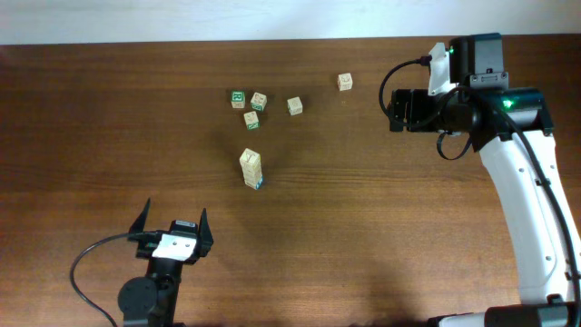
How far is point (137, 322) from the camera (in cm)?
57.7
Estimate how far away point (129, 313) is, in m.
0.58
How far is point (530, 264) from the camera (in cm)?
43.1
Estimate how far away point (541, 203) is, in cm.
43.1
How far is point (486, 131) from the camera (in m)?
0.48
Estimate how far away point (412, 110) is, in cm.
64.0
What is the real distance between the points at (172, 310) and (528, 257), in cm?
51.7
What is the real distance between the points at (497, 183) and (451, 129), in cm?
13.6
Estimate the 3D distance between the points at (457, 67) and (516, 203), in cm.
19.8
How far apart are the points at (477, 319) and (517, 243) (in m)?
0.16
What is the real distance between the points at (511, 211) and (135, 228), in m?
0.55
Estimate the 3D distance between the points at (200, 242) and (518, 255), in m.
0.50
